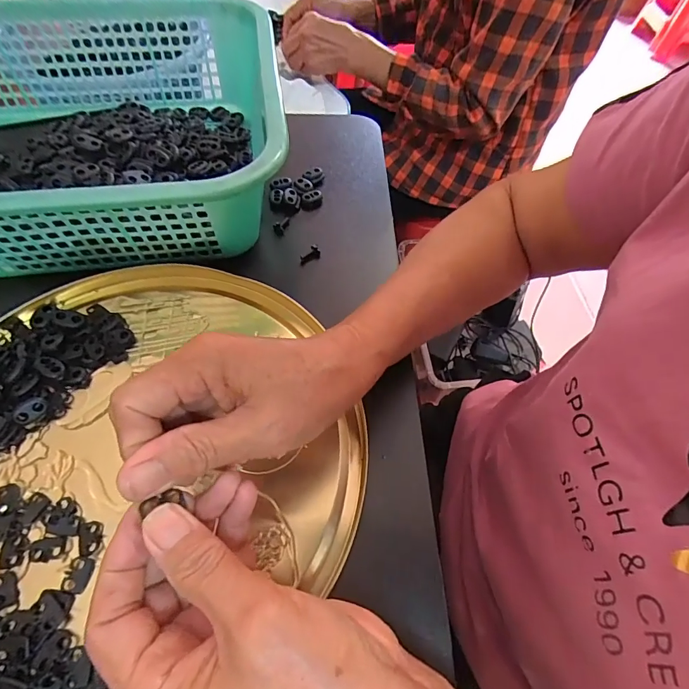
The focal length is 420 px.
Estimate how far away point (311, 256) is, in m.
0.37
